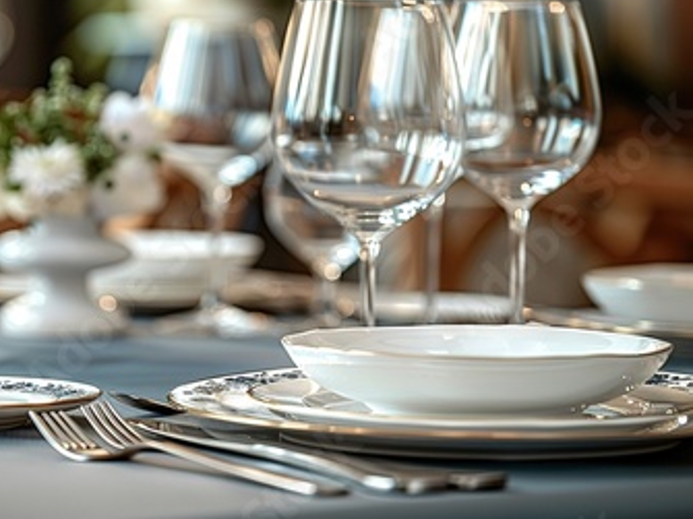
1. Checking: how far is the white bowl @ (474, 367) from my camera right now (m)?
1.481m
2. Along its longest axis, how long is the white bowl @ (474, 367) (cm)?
17.6cm
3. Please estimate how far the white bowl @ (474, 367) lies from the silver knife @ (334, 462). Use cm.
8.9cm
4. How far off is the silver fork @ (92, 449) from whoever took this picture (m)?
1.498m
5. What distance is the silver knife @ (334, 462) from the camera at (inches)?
56.9in
